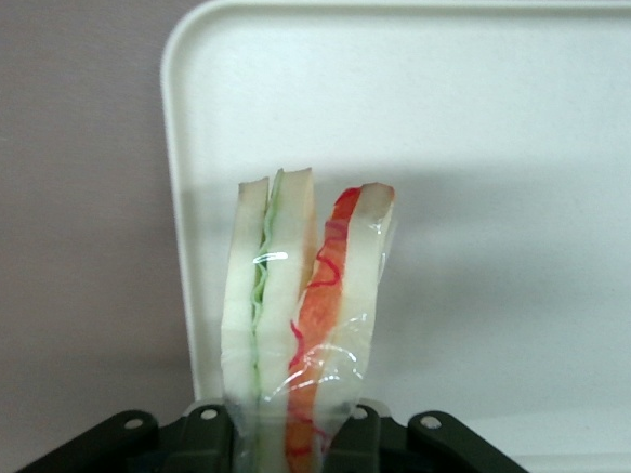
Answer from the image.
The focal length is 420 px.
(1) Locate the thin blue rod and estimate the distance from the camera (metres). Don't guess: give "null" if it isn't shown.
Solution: null
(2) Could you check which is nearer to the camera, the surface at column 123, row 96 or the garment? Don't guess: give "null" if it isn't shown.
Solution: null
